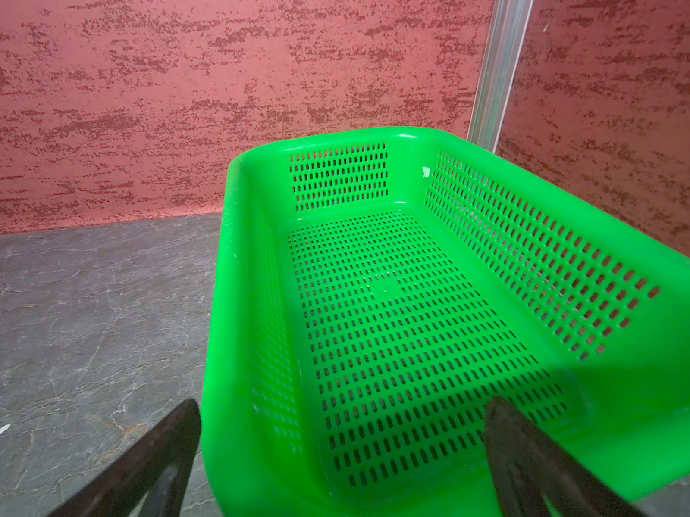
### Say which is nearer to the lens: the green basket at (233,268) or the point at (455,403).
green basket at (233,268)

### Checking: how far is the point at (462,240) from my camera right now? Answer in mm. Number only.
327

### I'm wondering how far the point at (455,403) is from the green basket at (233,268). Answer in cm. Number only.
17.4

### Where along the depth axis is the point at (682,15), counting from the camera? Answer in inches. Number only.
8.8

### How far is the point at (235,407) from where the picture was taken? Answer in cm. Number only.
11.5

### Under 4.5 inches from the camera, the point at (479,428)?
No.

